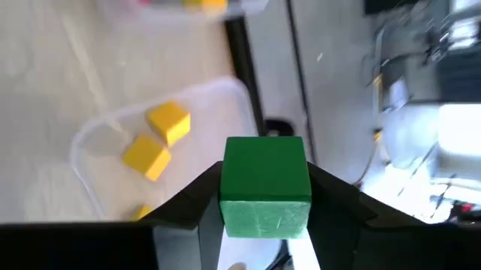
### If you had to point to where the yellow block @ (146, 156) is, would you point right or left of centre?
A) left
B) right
A)

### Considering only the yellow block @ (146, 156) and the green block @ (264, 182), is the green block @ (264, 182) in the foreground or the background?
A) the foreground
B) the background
A)

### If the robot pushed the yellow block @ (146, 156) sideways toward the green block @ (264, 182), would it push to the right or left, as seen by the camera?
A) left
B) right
B)

